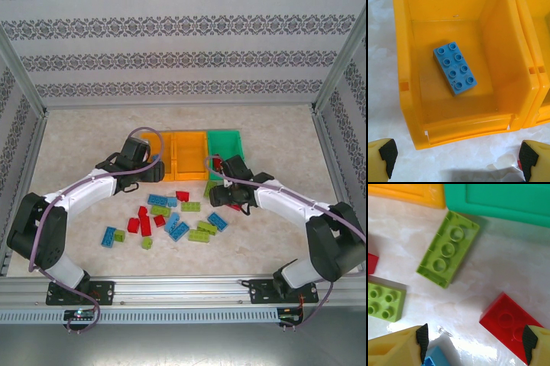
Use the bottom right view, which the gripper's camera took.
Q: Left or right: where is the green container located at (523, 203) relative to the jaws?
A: right
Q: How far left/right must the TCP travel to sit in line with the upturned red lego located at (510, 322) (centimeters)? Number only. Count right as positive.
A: 2.9
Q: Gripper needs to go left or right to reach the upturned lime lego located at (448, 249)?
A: left
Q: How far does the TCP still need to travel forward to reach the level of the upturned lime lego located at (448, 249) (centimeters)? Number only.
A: 6.4
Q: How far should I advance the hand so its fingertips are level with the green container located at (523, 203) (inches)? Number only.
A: 1.8
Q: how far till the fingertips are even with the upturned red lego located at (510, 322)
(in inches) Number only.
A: 0.9
